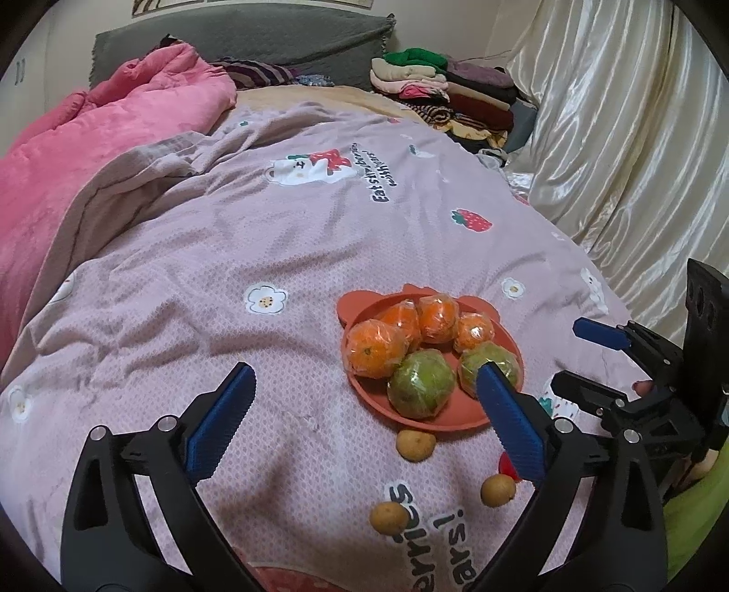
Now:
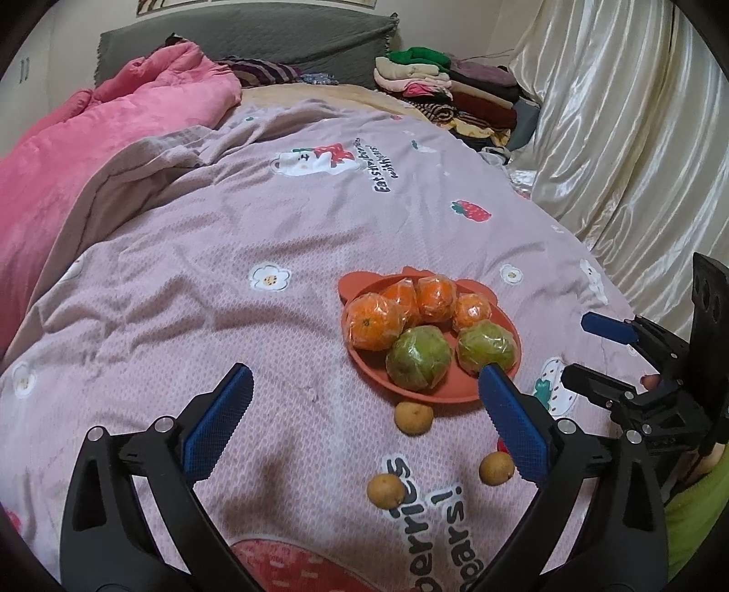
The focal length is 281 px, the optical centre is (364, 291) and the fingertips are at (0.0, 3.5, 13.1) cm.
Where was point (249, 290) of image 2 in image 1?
[244, 313]
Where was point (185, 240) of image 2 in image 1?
[177, 258]
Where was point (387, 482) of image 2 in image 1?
[390, 511]
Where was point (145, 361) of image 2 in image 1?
[140, 389]
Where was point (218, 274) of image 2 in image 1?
[212, 296]
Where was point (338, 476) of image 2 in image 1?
[341, 506]
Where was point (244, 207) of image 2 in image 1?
[238, 221]
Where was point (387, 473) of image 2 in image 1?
[390, 501]
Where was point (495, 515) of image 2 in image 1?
[496, 534]
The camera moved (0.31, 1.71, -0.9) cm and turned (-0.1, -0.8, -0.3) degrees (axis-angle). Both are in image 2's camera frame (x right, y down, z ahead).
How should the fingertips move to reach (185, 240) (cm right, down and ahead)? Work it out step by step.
Same point in image 1: (177, 258)
Lens distortion: too large to triangulate
Depth by eye ≈ 22.6 cm
Right of the camera ≈ -17.1 cm
Down from the camera ≈ -4.9 cm
From the fingertips = (right, down, depth) − fingertips = (-17.1, -4.9, 22.6) − (0.0, 3.5, 13.1) = (-17.1, -8.4, 9.5) cm
Would closing now pinch that exact spot? no
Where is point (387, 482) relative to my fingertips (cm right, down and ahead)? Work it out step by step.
Same point in image 1: (390, 511)
Lens distortion: too large to triangulate
Depth by eye ≈ 13.7 cm
Right of the camera ≈ 1.3 cm
Down from the camera ≈ 11.2 cm
From the fingertips = (right, down, depth) − fingertips = (1.3, 11.2, 13.7) − (0.0, 3.5, 13.1) = (1.3, 7.7, 0.6) cm
Would closing now pinch that exact spot? no
